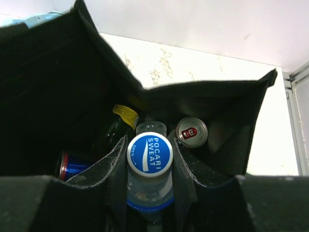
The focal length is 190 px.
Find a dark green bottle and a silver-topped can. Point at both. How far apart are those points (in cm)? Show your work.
Dark green bottle: at (125, 116), depth: about 37.2 cm
Silver-topped can: at (191, 132), depth: about 30.4 cm
Gap in the image plane: about 12.1 cm
Depth gap = 37.2 - 30.4 = 6.8 cm
Total distance = sqrt(gap in the image plane^2 + depth gap^2) = sqrt(12.1^2 + 6.8^2) = 13.9 cm
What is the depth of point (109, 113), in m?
0.38
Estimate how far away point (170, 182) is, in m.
0.14
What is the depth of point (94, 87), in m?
0.28
